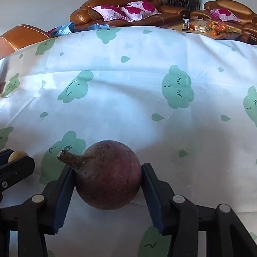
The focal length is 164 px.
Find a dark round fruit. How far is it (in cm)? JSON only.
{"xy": [109, 179], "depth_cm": 9.3}
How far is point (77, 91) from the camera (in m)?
0.234
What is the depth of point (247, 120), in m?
0.145
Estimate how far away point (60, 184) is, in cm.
9.1
